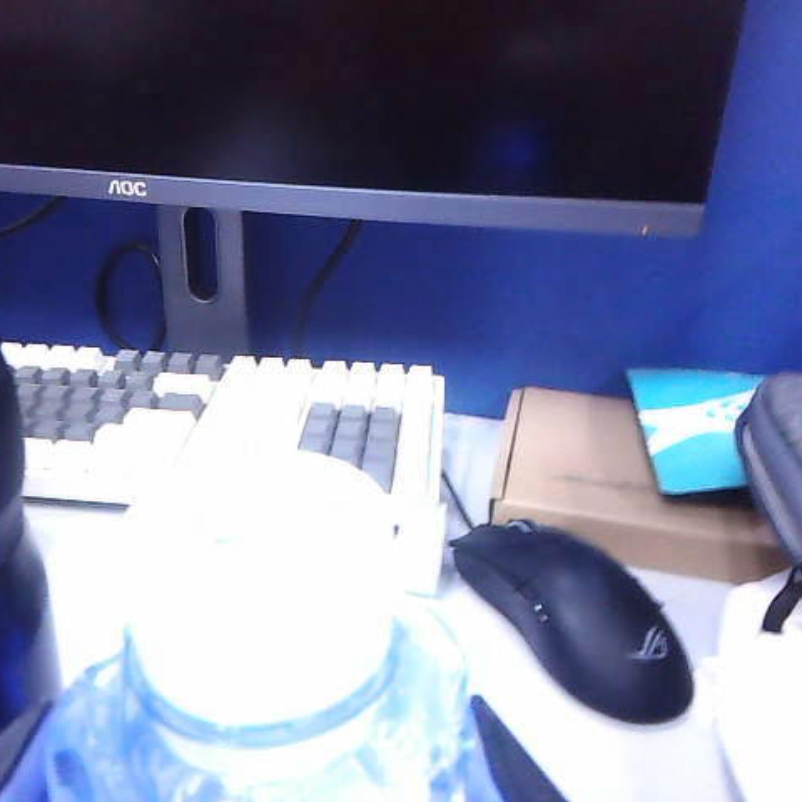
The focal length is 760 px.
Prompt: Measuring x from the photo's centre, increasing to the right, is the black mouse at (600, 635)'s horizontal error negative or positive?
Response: Positive

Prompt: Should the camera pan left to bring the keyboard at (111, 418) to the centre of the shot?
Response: Yes

